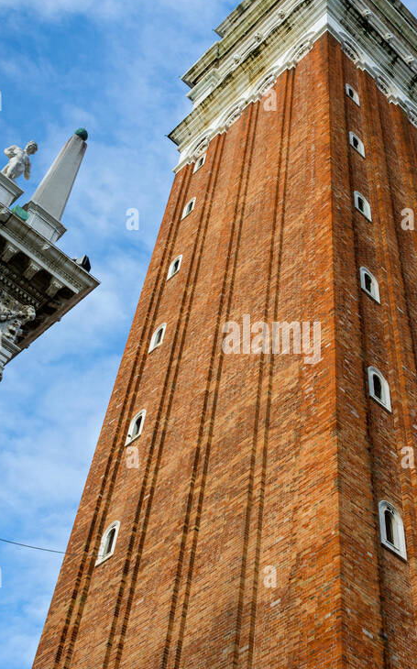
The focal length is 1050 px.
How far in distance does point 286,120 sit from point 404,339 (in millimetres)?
10458

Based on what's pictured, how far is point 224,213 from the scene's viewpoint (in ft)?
102

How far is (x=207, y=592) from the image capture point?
61.8 ft

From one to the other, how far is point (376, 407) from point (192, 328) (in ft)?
26.5

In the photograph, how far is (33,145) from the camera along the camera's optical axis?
1729 centimetres

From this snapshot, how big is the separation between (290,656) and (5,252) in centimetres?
732

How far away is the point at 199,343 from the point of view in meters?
26.6

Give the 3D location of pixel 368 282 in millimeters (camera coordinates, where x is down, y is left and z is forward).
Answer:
(-1218, -3770, 24540)

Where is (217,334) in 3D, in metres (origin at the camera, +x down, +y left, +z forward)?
(0.01, -0.23, 25.89)

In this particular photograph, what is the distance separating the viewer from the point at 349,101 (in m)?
31.9

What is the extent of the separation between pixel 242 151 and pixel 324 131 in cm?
530

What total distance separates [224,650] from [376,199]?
14.8m

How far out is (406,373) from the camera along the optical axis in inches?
894

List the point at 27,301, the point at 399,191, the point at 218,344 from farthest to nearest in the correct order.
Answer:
the point at 399,191 → the point at 218,344 → the point at 27,301

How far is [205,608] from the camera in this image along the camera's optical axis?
18.5 m

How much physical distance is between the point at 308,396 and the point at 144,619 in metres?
5.34

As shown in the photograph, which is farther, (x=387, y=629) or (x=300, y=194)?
(x=300, y=194)

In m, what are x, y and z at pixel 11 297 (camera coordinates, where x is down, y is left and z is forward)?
(-0.49, 2.63, 14.26)

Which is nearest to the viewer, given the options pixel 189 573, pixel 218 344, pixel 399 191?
pixel 189 573

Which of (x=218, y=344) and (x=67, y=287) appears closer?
(x=67, y=287)

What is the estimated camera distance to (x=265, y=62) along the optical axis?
1466 inches

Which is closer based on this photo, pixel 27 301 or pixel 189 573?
pixel 27 301

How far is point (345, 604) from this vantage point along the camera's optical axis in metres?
15.5
